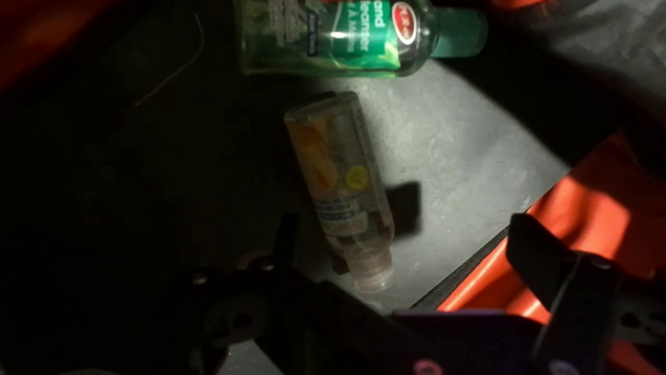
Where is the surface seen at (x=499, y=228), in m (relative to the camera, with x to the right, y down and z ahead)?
(0.101, 0.025, 0.234)

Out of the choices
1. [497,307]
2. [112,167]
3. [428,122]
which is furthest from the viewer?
[497,307]

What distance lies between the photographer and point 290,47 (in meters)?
0.155

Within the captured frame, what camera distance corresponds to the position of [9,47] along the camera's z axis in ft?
0.456

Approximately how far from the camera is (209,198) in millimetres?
187

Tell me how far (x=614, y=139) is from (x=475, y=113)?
0.100m

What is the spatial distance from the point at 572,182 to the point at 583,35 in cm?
13.0

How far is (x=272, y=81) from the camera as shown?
0.181 m

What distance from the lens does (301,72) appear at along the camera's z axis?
6.54 inches

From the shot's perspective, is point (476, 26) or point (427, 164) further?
point (427, 164)

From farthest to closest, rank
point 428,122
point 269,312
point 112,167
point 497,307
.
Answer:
point 497,307, point 428,122, point 112,167, point 269,312

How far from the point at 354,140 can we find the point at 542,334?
0.344ft

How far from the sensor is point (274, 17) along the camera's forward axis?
15.1 centimetres

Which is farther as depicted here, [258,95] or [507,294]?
[507,294]

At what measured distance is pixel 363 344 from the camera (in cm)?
7.7

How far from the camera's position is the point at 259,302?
11.0 cm

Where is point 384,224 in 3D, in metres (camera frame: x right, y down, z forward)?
(0.023, 0.017, 0.179)

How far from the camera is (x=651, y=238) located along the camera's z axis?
23.4 centimetres

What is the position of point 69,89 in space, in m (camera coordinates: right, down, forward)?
(-0.112, -0.042, 0.161)

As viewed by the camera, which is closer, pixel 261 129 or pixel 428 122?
pixel 261 129

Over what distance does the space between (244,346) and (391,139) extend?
5.51 inches

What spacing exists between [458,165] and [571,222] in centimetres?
8.5

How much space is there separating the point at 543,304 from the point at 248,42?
147 millimetres
